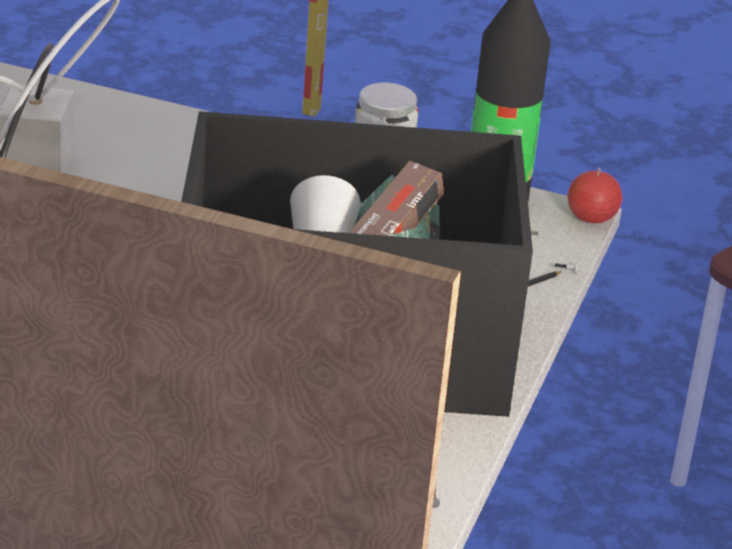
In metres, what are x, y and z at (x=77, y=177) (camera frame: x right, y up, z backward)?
(-0.254, 0.085, -1.721)

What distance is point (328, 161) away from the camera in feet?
7.607

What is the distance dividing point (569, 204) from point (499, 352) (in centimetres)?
46.4

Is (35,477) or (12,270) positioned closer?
(12,270)

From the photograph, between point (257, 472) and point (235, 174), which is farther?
point (235, 174)

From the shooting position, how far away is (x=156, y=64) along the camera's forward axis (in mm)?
4705

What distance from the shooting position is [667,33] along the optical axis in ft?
16.642

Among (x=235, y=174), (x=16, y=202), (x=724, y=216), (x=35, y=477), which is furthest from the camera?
(x=724, y=216)

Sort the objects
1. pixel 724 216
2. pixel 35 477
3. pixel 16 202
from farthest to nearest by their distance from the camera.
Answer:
pixel 724 216 → pixel 35 477 → pixel 16 202

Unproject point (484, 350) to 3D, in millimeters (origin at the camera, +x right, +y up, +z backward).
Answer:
(130, -84, -2157)

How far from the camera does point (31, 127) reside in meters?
2.511

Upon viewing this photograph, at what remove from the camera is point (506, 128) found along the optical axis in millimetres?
2520

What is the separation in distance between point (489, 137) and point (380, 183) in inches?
5.60

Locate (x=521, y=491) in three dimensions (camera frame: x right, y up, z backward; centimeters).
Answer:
(27.1, -38.0, -342.3)

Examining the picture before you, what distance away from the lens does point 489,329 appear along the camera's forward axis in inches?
84.32

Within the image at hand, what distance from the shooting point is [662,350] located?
3828 millimetres

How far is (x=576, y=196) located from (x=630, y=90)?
2.287 m

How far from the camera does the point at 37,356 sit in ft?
5.961

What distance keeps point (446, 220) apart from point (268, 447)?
2.131 ft

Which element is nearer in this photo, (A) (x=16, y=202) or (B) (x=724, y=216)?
(A) (x=16, y=202)

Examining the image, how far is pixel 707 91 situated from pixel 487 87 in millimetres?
2406

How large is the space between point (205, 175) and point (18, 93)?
0.363 meters

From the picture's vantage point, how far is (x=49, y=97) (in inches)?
100.50
